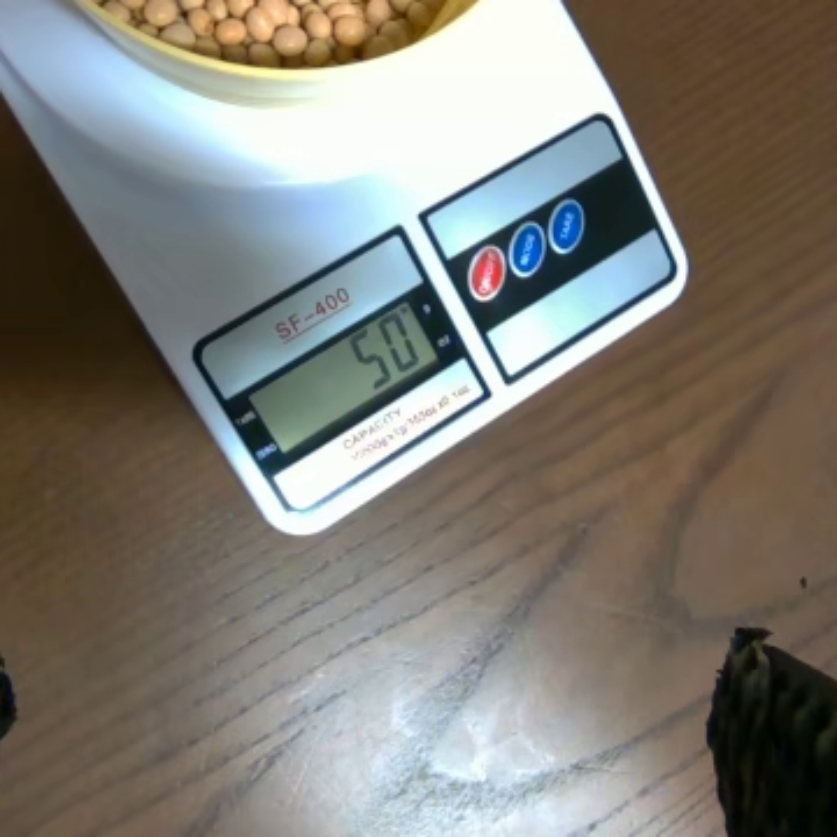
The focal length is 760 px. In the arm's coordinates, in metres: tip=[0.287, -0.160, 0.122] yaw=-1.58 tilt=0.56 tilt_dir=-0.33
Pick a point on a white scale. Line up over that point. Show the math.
White scale: at (387, 252)
Going straight down, the gripper lands at: (279, 563)
Error right in the picture ≈ 0.026 m
Error up in the picture ≈ 0.088 m
Picture right, in the arm's axes = (cos(yaw), sin(yaw)) = (cos(-1.58), sin(-1.58)) = (-0.009, -1.000)
Picture up, in the arm's axes = (-sin(yaw), cos(yaw)) = (1.000, -0.009)
Move = error right × picture right + error up × picture up = 0.026 × (-0.009, -1.000) + 0.088 × (1.000, -0.009) = (0.088, -0.027) m
Goal = tip + move = (0.287, -0.160) + (0.088, -0.027) = (0.375, -0.187) m
Length of the move = √(0.088² + (-0.027)²) = 0.092 m
Lined up to begin with (within 0.02 m)? 0.092 ≥ 0.02, so no
